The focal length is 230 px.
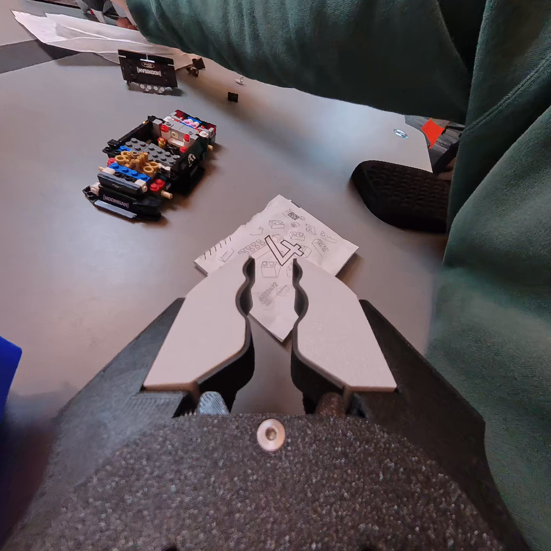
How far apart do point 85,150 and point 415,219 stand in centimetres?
37.8

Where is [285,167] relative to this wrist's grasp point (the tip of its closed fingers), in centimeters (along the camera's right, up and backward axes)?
(1.4, 13.5, -16.4)

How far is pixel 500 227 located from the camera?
0.559 ft

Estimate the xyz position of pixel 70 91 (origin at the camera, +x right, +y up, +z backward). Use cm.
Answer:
(-23.7, 21.3, -26.7)

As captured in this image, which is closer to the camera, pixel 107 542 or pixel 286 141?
pixel 107 542

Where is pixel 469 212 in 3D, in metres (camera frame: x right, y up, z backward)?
(0.164, 0.053, -0.195)

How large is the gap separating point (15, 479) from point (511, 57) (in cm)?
37.6

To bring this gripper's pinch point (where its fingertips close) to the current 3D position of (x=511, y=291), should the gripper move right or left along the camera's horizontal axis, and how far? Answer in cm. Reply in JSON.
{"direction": "right", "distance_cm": 17.8}

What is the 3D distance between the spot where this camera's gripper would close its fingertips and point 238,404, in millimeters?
95

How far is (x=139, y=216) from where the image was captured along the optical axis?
201mm

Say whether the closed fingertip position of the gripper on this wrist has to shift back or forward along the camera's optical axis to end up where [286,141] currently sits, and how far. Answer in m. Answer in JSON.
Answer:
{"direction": "forward", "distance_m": 0.200}

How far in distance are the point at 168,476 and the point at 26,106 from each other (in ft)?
1.201

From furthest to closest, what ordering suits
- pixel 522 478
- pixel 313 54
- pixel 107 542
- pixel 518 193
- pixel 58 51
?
1. pixel 58 51
2. pixel 313 54
3. pixel 518 193
4. pixel 522 478
5. pixel 107 542

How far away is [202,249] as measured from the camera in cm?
20.3

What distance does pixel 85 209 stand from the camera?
0.191m

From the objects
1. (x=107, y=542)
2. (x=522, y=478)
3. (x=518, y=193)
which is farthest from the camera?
(x=518, y=193)

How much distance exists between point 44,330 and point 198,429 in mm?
153

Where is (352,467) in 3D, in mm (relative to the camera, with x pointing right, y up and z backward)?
(15, -37, -45)

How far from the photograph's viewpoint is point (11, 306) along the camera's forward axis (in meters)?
0.142

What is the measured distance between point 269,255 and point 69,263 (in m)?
0.152

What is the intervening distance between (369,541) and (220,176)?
0.932ft

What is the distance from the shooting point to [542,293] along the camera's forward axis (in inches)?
6.09

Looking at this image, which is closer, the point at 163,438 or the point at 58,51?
the point at 163,438

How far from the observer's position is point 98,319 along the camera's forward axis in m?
0.152

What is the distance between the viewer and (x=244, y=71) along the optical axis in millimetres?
292

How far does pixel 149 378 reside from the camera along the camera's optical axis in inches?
2.49

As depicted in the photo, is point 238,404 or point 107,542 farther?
point 238,404
